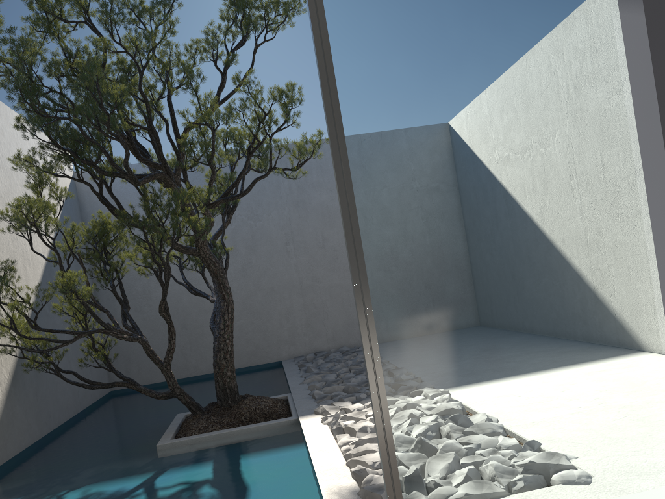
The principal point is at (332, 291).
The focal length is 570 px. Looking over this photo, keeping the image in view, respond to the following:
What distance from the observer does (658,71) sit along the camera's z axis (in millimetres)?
1578

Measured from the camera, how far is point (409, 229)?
5.28ft

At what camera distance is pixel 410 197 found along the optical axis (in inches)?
63.4

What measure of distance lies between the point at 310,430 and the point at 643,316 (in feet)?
7.86

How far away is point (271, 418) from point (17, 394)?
2082 mm

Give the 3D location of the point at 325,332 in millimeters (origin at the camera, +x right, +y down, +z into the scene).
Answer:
(-89, 536, 7480)

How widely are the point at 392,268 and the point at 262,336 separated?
591cm

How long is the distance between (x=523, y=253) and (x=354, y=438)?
6.45ft

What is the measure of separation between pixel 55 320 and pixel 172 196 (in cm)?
264

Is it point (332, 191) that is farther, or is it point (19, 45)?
point (332, 191)

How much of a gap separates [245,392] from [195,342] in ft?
5.78

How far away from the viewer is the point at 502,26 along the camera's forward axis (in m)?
1.64

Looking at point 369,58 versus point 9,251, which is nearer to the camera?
point 369,58

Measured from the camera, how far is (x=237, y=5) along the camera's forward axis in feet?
12.3

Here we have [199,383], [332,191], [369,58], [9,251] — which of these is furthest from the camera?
[332,191]

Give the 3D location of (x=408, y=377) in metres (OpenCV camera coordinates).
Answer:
(0.21, 0.24, 1.61)

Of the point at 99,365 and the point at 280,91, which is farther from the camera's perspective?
the point at 99,365

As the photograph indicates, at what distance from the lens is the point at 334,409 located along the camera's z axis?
4.08 meters

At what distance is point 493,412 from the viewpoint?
164 cm

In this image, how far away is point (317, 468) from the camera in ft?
9.59

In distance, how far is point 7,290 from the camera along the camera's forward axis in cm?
357

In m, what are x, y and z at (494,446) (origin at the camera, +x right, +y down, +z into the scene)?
(0.46, 0.44, 1.64)

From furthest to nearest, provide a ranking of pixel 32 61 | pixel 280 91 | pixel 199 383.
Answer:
1. pixel 199 383
2. pixel 280 91
3. pixel 32 61
